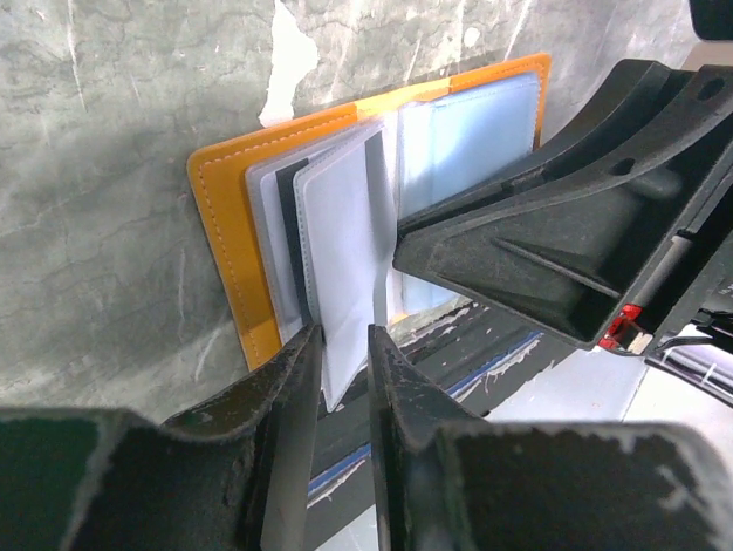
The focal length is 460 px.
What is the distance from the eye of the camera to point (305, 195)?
12.8 cm

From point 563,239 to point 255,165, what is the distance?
0.11 m

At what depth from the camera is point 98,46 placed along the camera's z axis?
100 mm

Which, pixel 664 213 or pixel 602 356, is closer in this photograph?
pixel 664 213

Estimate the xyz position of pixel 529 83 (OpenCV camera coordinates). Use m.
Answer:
(0.068, -0.080, 0.191)

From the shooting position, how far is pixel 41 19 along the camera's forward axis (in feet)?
0.30

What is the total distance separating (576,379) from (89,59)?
50.2 centimetres

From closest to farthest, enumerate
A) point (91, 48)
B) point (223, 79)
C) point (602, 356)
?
1. point (91, 48)
2. point (223, 79)
3. point (602, 356)

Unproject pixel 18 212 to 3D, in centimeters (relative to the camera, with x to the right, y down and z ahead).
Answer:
(-8.0, -1.4, 10.3)

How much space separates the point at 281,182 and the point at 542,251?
97mm

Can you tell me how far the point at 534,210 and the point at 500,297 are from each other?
0.04 meters

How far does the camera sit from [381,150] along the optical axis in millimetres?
160

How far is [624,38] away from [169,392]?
0.29 metres

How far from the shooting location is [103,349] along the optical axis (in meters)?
0.13

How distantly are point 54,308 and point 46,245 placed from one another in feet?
0.06

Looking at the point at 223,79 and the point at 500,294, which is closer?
the point at 223,79

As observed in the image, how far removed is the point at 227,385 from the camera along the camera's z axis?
0.09 m

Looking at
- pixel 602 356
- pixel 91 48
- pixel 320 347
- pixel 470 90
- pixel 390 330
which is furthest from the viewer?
pixel 602 356

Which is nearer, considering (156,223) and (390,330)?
(156,223)

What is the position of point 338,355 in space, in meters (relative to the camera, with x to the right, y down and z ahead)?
(-0.010, 0.029, 0.165)

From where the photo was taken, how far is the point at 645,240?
15.7 cm

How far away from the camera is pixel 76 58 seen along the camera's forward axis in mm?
99

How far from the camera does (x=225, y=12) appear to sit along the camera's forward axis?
4.51 inches
